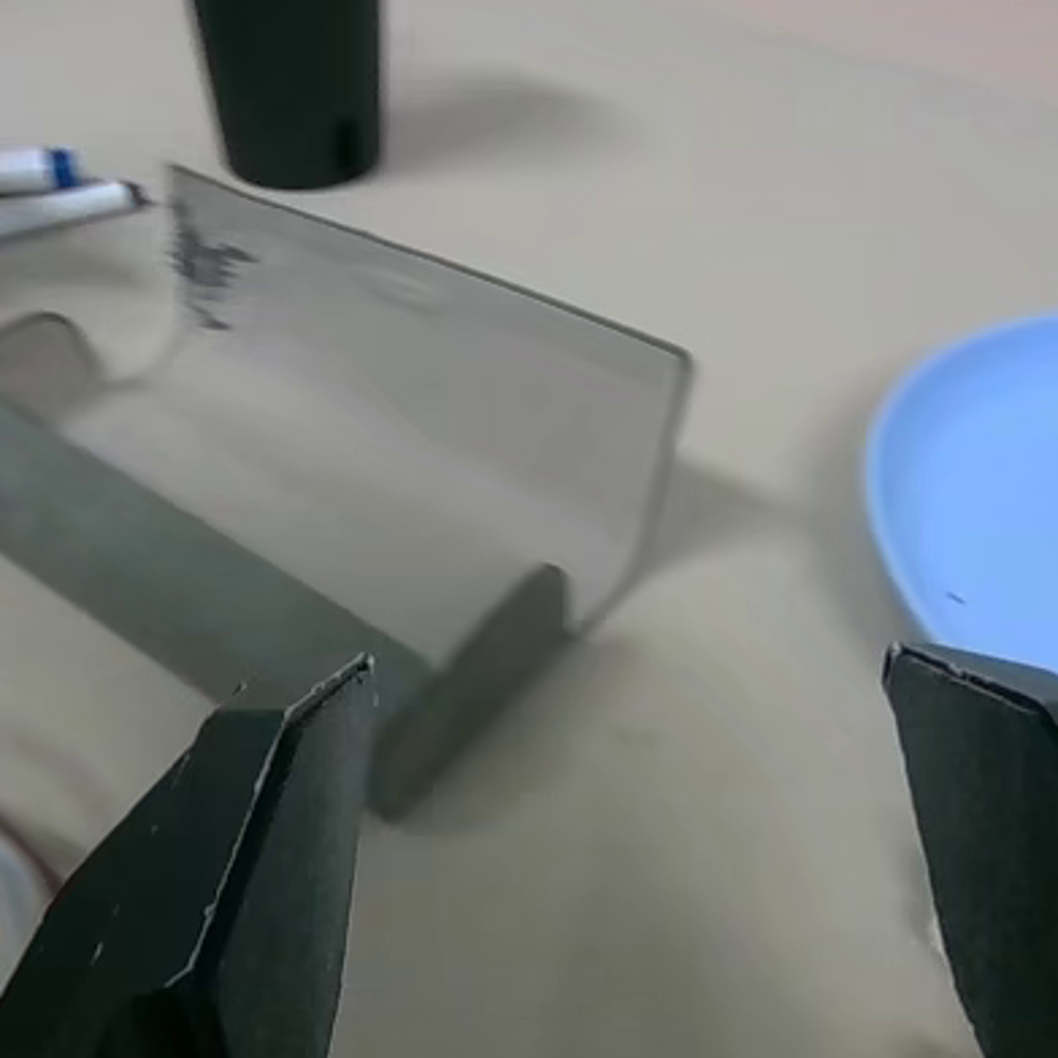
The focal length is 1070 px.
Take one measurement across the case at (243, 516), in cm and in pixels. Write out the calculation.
True size: about 9.9 cm
Edge pixels: (154, 662), (408, 249)
Size in the image = sqrt((408 - 154)^2 + (662 - 249)^2) = 485 px
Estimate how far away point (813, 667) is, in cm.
20.8
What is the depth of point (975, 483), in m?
0.237
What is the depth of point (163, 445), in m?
0.252
